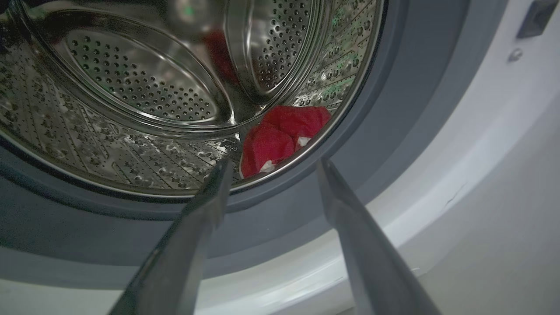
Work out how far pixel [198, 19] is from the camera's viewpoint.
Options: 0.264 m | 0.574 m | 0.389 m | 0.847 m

0.389 m

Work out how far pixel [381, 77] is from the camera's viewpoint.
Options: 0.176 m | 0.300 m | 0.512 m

0.176 m

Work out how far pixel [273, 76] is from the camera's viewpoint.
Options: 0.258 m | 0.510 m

0.510 m

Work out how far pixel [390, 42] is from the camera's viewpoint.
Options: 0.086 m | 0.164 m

0.164 m

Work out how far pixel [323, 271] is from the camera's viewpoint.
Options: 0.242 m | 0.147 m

0.242 m

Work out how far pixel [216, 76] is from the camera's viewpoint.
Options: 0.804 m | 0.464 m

0.464 m

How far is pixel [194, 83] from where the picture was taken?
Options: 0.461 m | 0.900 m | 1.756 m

0.461 m

